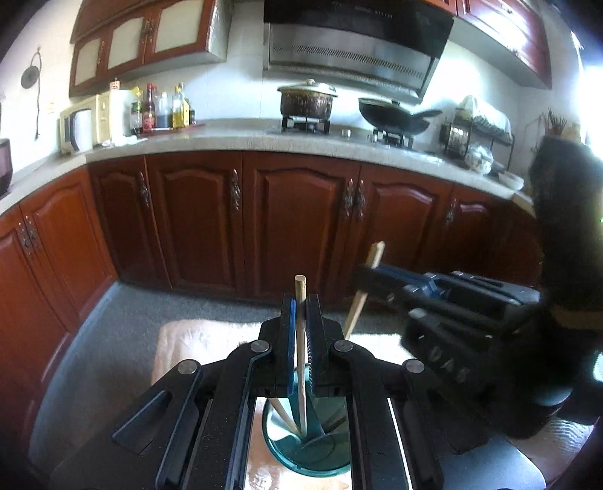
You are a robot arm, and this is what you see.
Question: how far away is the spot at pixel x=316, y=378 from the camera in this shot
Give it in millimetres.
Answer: The camera is 68 millimetres from the spot at pixel x=316, y=378.

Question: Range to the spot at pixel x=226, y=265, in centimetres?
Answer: The depth is 95.6 centimetres.

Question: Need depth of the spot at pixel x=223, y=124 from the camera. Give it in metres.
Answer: Depth: 1.038 metres.

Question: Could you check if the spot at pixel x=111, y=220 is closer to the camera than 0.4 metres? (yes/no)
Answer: No

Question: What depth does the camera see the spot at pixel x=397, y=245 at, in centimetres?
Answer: Its depth is about 88.7 centimetres.

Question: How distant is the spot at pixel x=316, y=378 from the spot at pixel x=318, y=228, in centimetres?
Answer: Around 80.1 centimetres.

